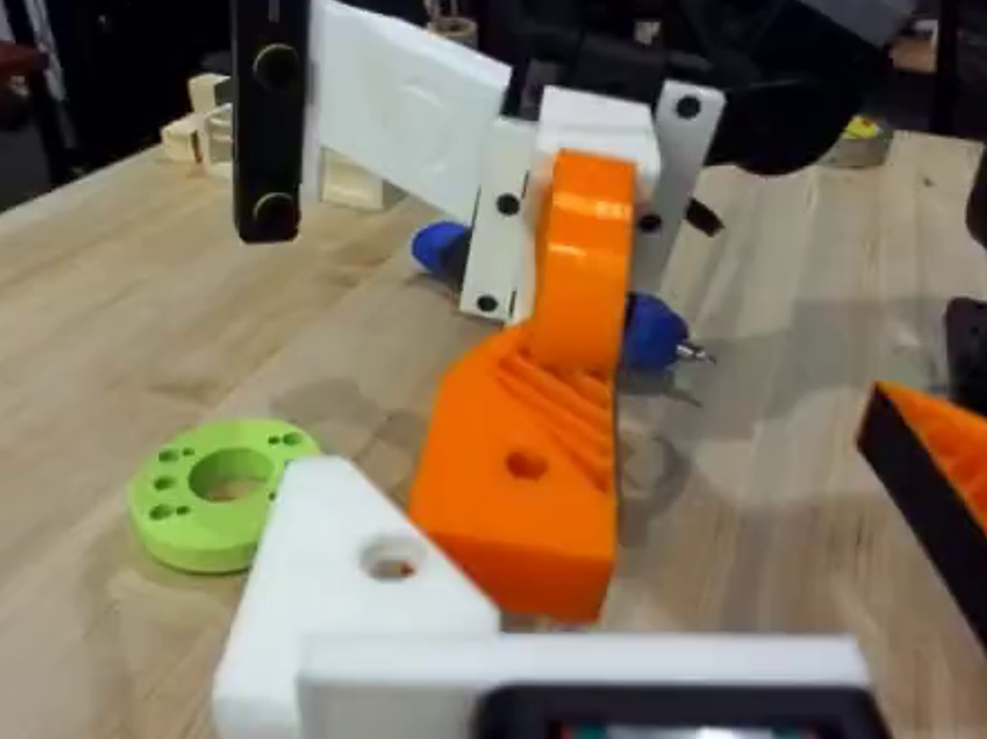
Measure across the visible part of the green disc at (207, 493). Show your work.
Physical size ≈ 8.3 cm
Endpoints: (164, 564), (253, 419)
Size in pixels = √((253 - 164)² + (564 - 419)²) = 170 px
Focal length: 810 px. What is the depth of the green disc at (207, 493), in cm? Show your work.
Distance = focal length · physical size / size in pixels = 810 · 8.3 / 170 = 39.5 cm
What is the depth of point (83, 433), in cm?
43.0
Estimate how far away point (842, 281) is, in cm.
58.9
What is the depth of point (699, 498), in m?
0.40
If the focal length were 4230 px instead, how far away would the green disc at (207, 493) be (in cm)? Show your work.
Distance = focal length · physical size / size in pixels = 4230 · 8.3 / 170 = 206.5 cm
